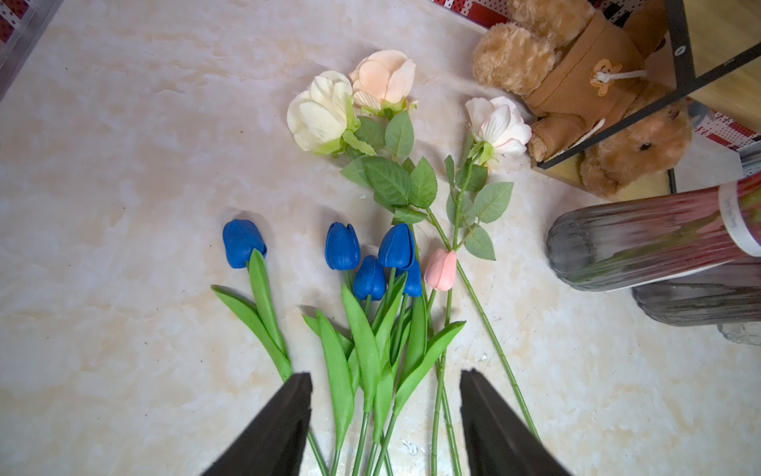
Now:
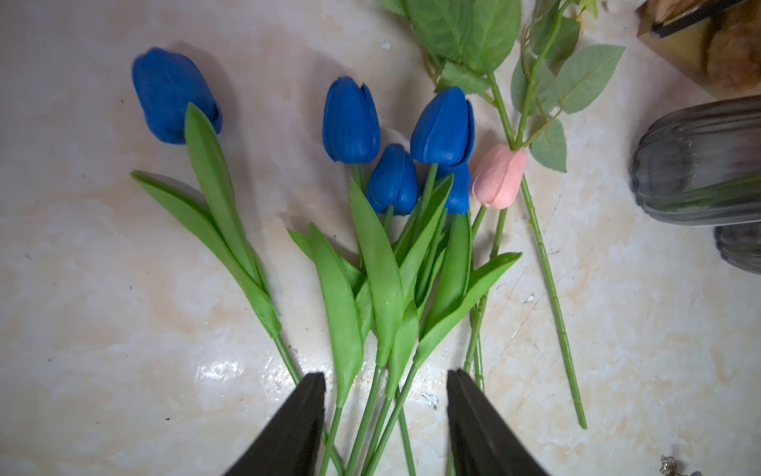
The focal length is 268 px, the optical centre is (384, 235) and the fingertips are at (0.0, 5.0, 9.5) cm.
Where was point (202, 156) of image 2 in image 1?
[257, 277]
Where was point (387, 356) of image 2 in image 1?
[372, 404]
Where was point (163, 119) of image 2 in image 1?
[237, 257]
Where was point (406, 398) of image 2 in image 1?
[389, 443]
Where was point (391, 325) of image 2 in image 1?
[373, 379]
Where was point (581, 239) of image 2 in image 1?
[518, 308]
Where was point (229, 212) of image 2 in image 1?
[269, 308]
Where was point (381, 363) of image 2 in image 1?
[368, 409]
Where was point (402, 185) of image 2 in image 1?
[374, 281]
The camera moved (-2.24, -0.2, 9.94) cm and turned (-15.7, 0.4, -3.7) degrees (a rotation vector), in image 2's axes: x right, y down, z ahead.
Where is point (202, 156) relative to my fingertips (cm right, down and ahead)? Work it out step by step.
In image 1: (257, 277)
Lens distortion: small
Corrected for the turn = (257, 277) rotated by (15.7, -0.4, 3.7) degrees = (255, 195)
Shift in x = 255 - 202 = 53 px
Pixels from centre = 255 - 384 = -129 px
Depth = (focal length * move right - pixels from centre * move ahead) / shift = (268 * (-2.24) - (-129) * 9.94) / 53 = (-600.32 - (-1282.26)) / 53 = 681.94 / 53 = 12.9 cm
Right of the camera ≈ -8.8 cm
Down from the camera ≈ -3.5 cm
From the fingertips = (right, down, depth) - fingertips = (-8.8, -3.5, 12.9) - (0.0, 5.0, 9.5) = (-8.8, -8.5, 3.4) cm
Between the fingers? no
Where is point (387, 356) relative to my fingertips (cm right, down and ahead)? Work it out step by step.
In image 1: (372, 404)
Lens distortion: small, but non-square pixels can throw off triangulation
Depth by eye ≈ 17.4 cm
Right of the camera ≈ 0.2 cm
Down from the camera ≈ 7.4 cm
From the fingertips = (right, down, depth) - fingertips = (0.2, 7.4, 17.4) - (0.0, 5.0, 9.5) = (0.2, 2.4, 7.9) cm
Between the fingers? no
